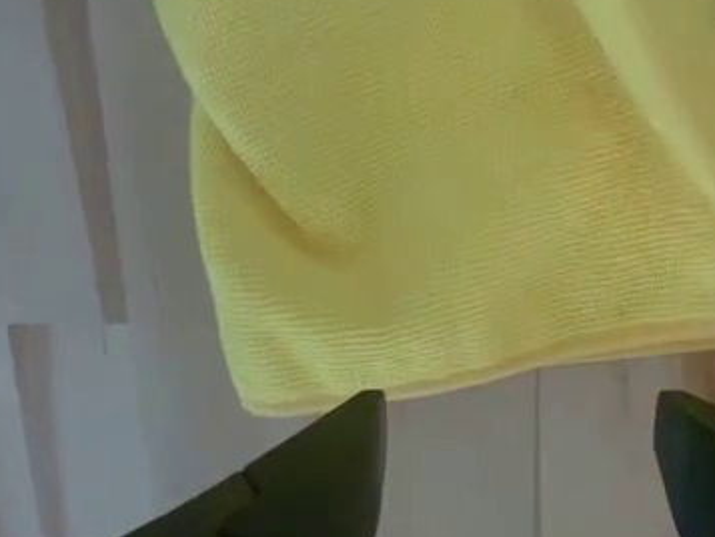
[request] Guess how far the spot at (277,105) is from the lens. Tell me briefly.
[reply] Around 7.4in.
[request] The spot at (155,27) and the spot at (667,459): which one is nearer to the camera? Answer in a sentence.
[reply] The closer one is the spot at (667,459).
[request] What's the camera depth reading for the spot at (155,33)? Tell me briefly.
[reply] Estimated at 8.3in.
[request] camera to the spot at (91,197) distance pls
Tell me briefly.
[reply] Depth: 8.8in.
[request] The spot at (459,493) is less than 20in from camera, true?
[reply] yes
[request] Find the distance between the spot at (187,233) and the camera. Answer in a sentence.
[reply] It's roughly 8.5in from the lens.
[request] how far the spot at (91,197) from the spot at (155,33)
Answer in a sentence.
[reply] The distance is about 2.2in.
